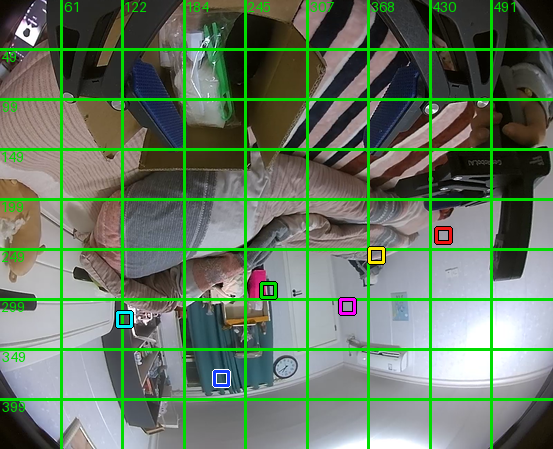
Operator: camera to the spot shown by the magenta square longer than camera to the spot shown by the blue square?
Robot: Yes.
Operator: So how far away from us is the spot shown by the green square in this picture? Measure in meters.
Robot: The spot shown by the green square sits about 3.13 m away.
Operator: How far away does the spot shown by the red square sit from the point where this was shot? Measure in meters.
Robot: Its depth is about 1.88 m.
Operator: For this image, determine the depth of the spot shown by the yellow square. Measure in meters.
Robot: It's 0.99 m away.
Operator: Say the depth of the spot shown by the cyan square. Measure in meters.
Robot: Somewhere near 1.06 m.
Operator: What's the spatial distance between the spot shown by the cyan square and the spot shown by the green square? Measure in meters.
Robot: Roughly 2.31 m in a straight line.
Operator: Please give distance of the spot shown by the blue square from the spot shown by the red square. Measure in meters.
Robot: roughly 3.43 m
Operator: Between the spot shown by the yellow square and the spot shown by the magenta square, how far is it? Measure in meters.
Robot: About 2.73 m, straight-line.
